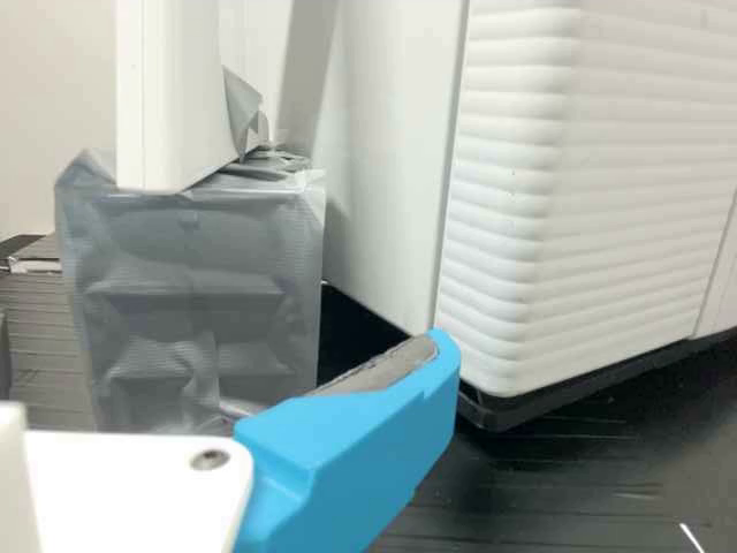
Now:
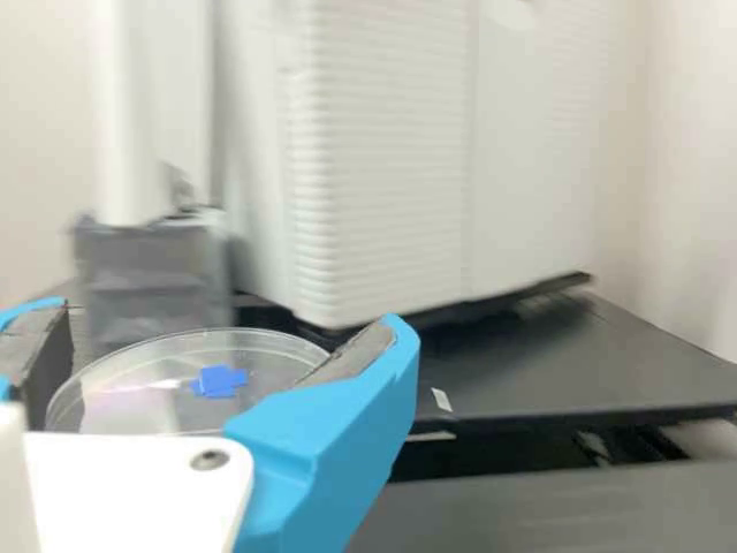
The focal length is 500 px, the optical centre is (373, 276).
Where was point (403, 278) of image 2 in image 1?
[624, 311]
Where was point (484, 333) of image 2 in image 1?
[692, 385]
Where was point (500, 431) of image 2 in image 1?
out of view
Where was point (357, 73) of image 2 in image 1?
out of view
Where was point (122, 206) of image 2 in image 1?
[148, 152]
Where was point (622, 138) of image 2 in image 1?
out of view
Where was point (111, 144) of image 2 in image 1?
[130, 23]
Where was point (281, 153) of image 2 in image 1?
[444, 68]
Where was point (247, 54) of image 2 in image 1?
out of view
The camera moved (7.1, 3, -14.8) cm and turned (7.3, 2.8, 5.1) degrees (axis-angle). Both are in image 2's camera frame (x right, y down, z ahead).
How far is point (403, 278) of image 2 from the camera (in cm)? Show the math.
Match in image 1: (624, 311)
Lens distortion: small
Corrected for the turn = (624, 311) rotated by (-7.3, -2.8, -5.1) degrees = (602, 353)
Shift in x = 602 − 403 = 199 px
Pixels from centre = 602 − 373 = 229 px
Depth = (focal length × move right − pixels from centre × move ahead) / shift = (500 × 7.1 − 229 × (-14.8)) / 199 = (3550 − (-3389.2)) / 199 = 6939.2 / 199 = 34.9 cm
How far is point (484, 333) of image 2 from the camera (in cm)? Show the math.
Match in image 1: (692, 385)
Lens distortion: small
Corrected for the turn = (692, 385) rotated by (-7.3, -2.8, -5.1) degrees = (679, 421)
Shift in x = 679 − 484 = 195 px
Pixels from centre = 679 − 373 = 306 px
Depth = (focal length × move right − pixels from centre × move ahead) / shift = (500 × 7.1 − 306 × (-14.8)) / 195 = (3550 − (-4528.8)) / 195 = 8078.8 / 195 = 41.4 cm
